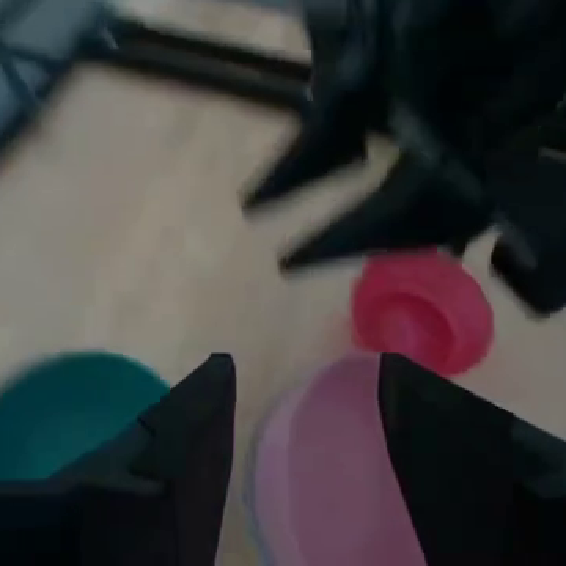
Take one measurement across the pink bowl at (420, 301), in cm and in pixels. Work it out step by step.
Actual size ≈ 12.8 cm
Opposite edges: (356, 284), (493, 331)
Size in pixels = √((493 − 356)² + (331 − 284)²) = 145 px
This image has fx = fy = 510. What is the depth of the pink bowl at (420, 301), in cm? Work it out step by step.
Depth = focal length × actual size / size in pixels = 510 × 12.8 / 145 = 45.0 cm
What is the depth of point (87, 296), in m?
0.461
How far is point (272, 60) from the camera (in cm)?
64.1
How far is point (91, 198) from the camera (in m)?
0.521
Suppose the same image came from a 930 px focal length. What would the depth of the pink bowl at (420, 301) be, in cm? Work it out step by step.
Depth = focal length × actual size / size in pixels = 930 × 12.8 / 145 = 82.1 cm
